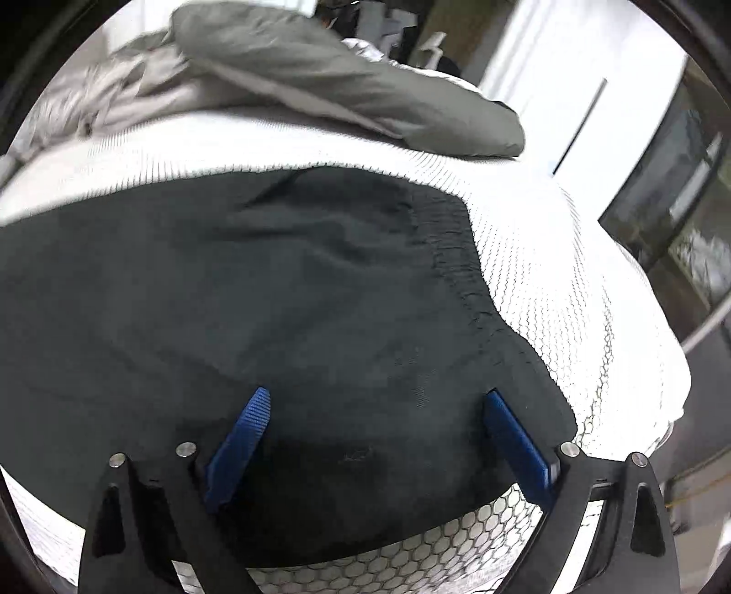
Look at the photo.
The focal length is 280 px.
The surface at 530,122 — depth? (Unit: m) approximately 1.393 meters
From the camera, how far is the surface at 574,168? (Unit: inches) approximately 54.6 inches
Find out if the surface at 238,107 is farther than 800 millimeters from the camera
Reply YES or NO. NO
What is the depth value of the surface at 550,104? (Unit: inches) approximately 48.2 inches
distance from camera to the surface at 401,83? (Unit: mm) approximately 351 millimeters
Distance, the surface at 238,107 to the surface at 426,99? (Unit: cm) approximately 38.8 centimeters
